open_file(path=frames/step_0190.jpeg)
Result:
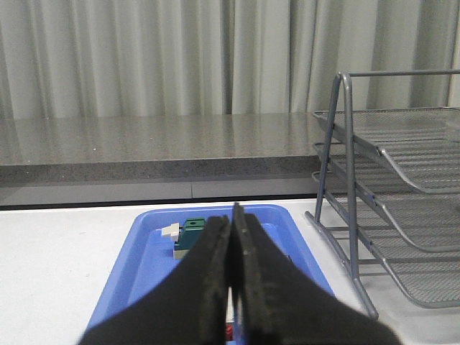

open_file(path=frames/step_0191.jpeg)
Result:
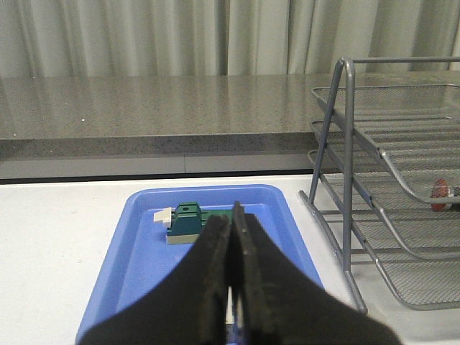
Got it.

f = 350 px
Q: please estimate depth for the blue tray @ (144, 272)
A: 0.467 m
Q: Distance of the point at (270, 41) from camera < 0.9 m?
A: No
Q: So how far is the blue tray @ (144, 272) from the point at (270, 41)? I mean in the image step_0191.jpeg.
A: 0.968 m
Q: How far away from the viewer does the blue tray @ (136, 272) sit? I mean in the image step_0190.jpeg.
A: 0.483 m
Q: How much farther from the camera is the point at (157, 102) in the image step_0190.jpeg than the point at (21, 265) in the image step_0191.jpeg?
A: 0.842 m
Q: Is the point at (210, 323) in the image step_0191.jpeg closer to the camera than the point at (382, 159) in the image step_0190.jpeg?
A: Yes
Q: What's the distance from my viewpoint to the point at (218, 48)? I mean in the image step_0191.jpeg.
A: 1.238 m
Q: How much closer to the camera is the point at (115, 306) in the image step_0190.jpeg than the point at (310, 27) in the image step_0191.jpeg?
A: 0.829 m
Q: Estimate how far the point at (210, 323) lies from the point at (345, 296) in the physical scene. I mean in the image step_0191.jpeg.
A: 0.420 m
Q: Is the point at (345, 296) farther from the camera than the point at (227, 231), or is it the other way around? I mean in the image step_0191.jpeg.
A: The point at (345, 296)
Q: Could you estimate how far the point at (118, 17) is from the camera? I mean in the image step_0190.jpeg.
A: 1.229 m
